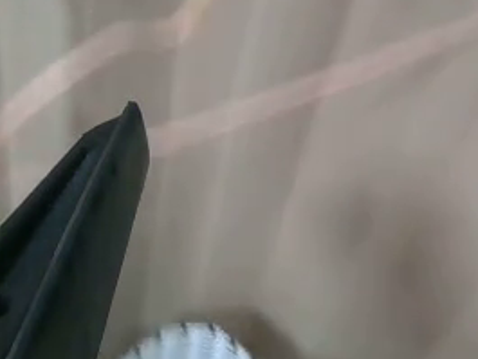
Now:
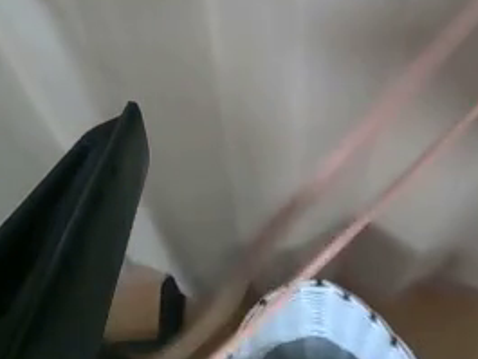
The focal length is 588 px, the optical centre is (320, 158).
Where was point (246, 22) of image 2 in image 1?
[190, 74]
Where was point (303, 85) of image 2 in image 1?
[225, 145]
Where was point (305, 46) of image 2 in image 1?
[232, 106]
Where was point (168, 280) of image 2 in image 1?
out of view
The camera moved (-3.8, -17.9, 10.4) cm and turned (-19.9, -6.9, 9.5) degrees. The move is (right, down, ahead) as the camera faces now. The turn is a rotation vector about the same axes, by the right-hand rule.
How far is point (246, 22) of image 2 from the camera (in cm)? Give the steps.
Match in image 1: (190, 74)
Lens distortion: small
Without the rotation = (190, 74) rotated by (19.9, 6.9, -9.5) degrees = (222, -129)
Parallax in y = -129 - 22 = -151 px
Pixels from centre = -129 - 158 = -287 px
Depth = (focal length * move down - pixels from centre * move ahead) / parallax = (588 * (-17.9) - (-287) * 10.4) / (-151) = (-10525.2 - (-2984.8)) / (-151) = -7540.4 / (-151) = 49.9 cm
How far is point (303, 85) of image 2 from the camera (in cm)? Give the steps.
Match in image 1: (225, 145)
Lens distortion: small
Without the rotation = (225, 145) rotated by (19.9, 6.9, -9.5) degrees = (275, -56)
Parallax in y = -56 - 85 = -141 px
Pixels from centre = -56 - 158 = -214 px
Depth = (focal length * move down - pixels from centre * move ahead) / parallax = (588 * (-17.9) - (-214) * 10.4) / (-141) = (-10525.2 - (-2225.6)) / (-141) = -8299.6 / (-141) = 58.9 cm
